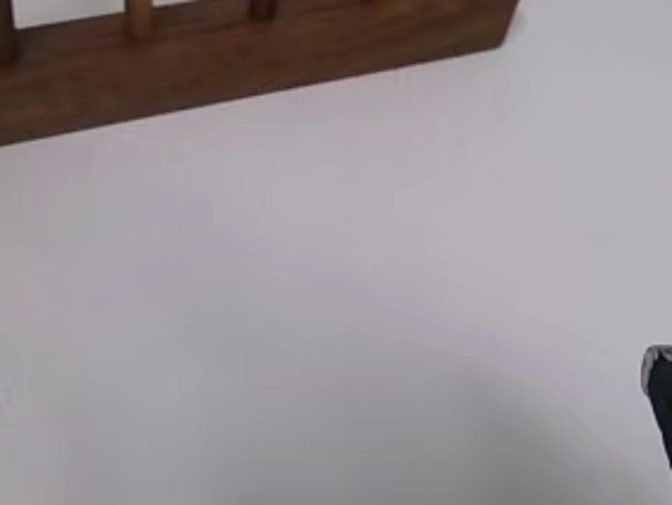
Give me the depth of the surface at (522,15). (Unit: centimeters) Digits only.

33

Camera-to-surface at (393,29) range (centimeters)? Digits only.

28

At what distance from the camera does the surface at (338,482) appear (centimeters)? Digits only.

19

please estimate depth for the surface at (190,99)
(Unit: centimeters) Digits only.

27

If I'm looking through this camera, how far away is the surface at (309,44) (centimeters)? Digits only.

27

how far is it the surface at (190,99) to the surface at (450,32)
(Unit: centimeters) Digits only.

8

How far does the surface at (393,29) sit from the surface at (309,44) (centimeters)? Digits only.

3

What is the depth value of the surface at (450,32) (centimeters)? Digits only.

30

